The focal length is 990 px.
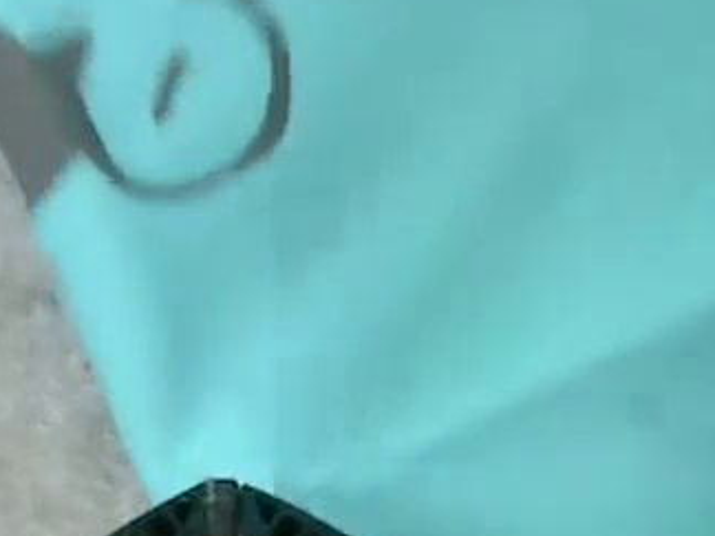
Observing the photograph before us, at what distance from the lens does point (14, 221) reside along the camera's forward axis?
166 mm

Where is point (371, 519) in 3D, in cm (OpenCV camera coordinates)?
(0.3, 4.3, 16.6)

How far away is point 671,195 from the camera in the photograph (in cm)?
17.1

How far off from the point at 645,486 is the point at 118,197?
0.10 m

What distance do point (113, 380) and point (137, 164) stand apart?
3.7cm

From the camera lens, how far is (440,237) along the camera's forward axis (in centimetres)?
17.0

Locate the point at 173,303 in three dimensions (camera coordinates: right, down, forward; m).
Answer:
(-0.031, 0.006, 0.167)

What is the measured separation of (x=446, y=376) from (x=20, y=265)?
0.07 metres

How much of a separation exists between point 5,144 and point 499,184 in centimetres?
8.2

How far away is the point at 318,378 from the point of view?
16.9 cm

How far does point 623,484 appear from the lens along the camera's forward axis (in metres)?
0.17

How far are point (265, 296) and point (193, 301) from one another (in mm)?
12

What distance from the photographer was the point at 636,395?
0.17 m

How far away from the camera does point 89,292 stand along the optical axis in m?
0.17

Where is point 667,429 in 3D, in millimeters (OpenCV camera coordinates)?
(53, 28, 173)

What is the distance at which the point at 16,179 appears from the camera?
0.17 meters

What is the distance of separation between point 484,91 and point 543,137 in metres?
0.01

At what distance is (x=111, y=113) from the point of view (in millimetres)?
164
